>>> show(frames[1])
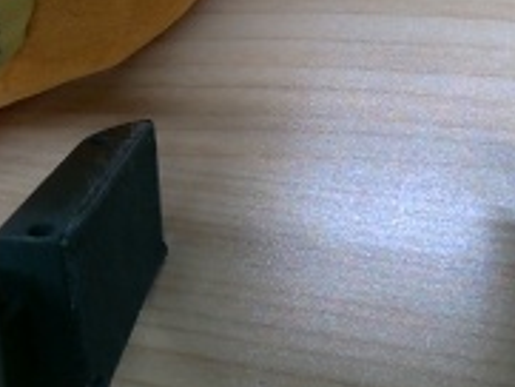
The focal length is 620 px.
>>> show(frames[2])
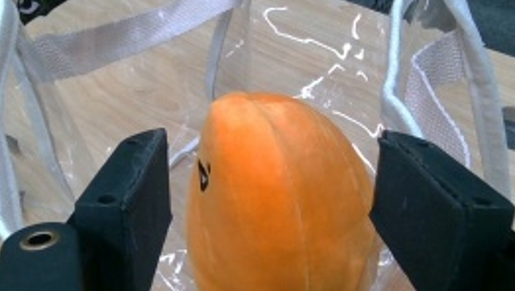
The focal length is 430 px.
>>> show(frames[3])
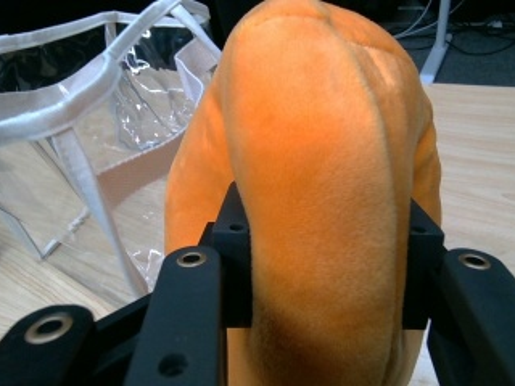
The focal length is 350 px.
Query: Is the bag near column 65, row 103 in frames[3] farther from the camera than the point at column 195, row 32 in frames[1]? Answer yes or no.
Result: yes
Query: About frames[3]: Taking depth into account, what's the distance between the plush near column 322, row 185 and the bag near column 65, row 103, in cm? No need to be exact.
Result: 13 centimeters
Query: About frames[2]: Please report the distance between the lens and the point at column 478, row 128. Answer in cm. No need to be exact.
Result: 21 centimeters
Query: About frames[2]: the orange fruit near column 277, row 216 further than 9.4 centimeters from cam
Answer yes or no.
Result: yes
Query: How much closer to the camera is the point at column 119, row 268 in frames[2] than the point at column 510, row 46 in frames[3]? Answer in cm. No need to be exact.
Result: 144 centimeters
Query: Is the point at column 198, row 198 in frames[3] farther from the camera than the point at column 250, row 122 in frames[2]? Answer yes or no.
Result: no
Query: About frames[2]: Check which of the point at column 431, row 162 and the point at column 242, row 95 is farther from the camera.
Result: the point at column 242, row 95
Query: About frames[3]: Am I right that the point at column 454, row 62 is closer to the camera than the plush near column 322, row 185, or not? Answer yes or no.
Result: no
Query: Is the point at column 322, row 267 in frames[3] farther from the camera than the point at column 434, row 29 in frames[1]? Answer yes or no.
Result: no
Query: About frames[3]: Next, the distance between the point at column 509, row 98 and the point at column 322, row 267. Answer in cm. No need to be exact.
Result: 43 centimeters
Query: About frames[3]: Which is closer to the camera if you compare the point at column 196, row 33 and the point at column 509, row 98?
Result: the point at column 196, row 33
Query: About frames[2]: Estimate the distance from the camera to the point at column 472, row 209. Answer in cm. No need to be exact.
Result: 7 centimeters
